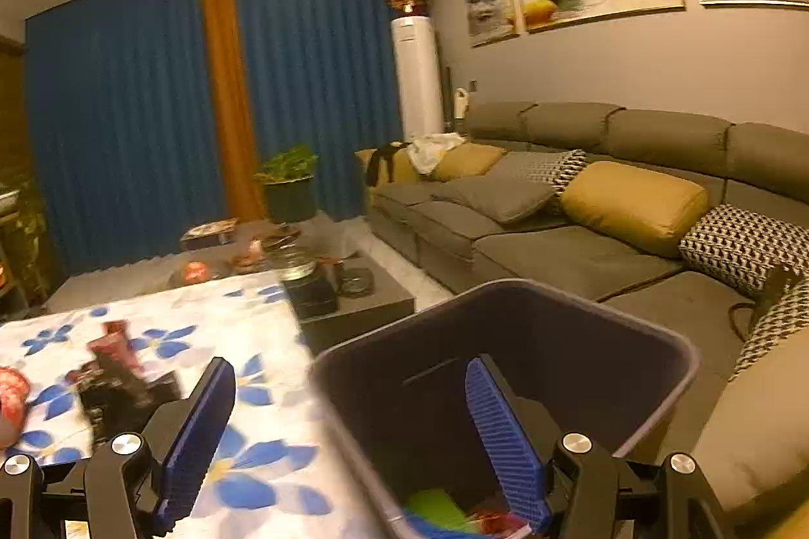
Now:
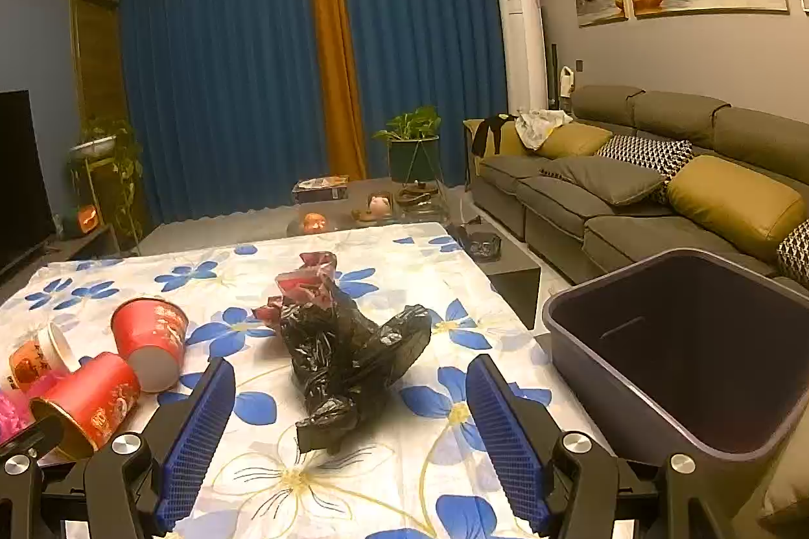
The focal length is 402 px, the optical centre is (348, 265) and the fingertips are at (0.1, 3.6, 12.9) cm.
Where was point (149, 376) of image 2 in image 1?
out of view
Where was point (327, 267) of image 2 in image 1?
[117, 335]
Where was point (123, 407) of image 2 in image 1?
out of view
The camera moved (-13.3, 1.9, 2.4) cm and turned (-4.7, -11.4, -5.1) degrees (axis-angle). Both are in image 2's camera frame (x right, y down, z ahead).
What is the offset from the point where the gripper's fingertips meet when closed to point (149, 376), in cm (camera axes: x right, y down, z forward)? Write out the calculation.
In image 1: out of view, so can't triangulate
Depth ≈ 30.3 cm
Right of the camera ≈ -17.0 cm
Down from the camera ≈ 9.5 cm
Offset = (right, down, depth) - fingertips = (-17.0, 9.5, 30.3) - (0.1, 3.6, 12.9) = (-17.1, 5.9, 17.4) cm
Between the fingers? no
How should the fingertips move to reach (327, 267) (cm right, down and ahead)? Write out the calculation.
In image 1: (117, 335)
Lens distortion: too large to triangulate
Depth ≈ 34.2 cm
Right of the camera = (x - centre x) * depth / focal length = (327 - 348) * 34.2 / 402 = -1.8 cm
Down from the camera = (y - centre y) * depth / focal length = (267 - 265) * 34.2 / 402 = 0.2 cm
Offset = (right, down, depth) - fingertips = (-1.8, 0.2, 34.2) - (0.1, 3.6, 12.9) = (-1.9, -3.4, 21.3) cm
Between the fingers? no
